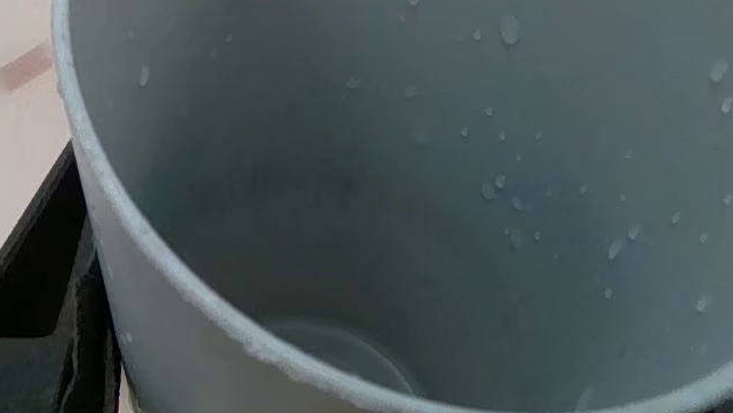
<question>Determine whether pixel 148,119 is positioned at a distance of less than 3 inches from the camera.
[A] Yes
[B] No</question>
<answer>[B] No</answer>
<question>quick q: the cup @ 440,125 under 9 inches from the cam?
[A] Yes
[B] No</question>
<answer>[A] Yes</answer>
<question>Depth reading at pixel 413,265?
[A] 4 inches
[B] 6 inches</question>
<answer>[B] 6 inches</answer>
<question>Distance from camera to pixel 379,22: does it exceed 2.3 inches?
[A] No
[B] Yes</question>
<answer>[B] Yes</answer>
<question>Which is nearer to us in this shot, pixel 718,89 or pixel 4,105?
[A] pixel 718,89
[B] pixel 4,105</question>
<answer>[A] pixel 718,89</answer>
